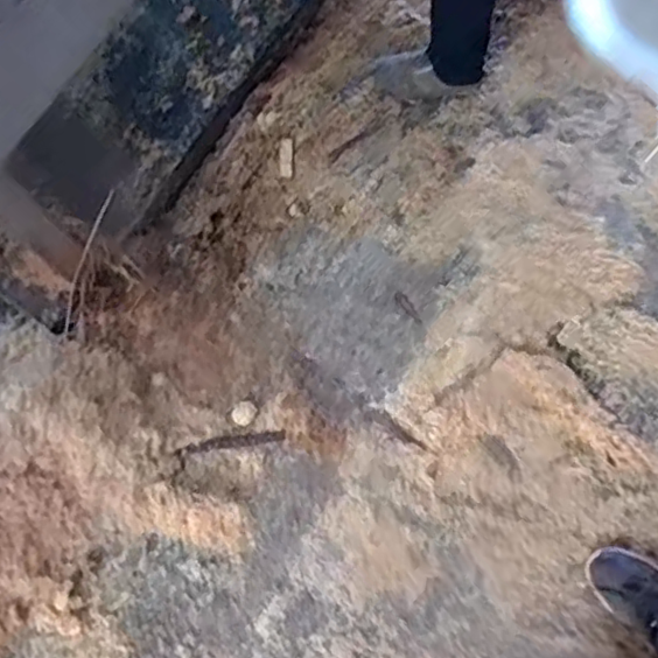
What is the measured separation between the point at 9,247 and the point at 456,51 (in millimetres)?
934

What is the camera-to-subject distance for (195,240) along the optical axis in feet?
4.674

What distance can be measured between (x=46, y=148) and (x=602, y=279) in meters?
1.041

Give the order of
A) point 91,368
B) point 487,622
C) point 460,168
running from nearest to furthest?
point 487,622 → point 91,368 → point 460,168

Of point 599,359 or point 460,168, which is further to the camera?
point 460,168

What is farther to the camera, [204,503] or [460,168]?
[460,168]

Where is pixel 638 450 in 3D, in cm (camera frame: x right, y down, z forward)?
(55.4, 21.8, 127.8)

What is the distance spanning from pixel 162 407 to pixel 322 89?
751mm

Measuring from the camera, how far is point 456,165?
1.488 m

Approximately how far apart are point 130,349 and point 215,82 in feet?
1.801

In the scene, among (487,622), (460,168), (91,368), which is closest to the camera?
(487,622)

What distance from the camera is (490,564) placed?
124.1 cm

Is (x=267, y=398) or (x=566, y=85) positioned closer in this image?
(x=267, y=398)

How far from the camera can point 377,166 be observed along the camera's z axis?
149.5cm

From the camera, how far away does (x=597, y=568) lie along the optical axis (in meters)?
1.213

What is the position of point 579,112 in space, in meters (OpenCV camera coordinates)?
(0.524, -0.453, 1.507)

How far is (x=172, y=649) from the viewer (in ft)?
4.003

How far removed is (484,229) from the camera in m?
1.434

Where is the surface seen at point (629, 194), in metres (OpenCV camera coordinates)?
(0.587, -0.263, 1.402)

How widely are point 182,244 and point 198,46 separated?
1.258ft

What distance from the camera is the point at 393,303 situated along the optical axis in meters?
1.406

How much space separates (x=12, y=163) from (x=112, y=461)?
531 mm

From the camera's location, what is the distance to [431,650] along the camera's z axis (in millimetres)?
1201
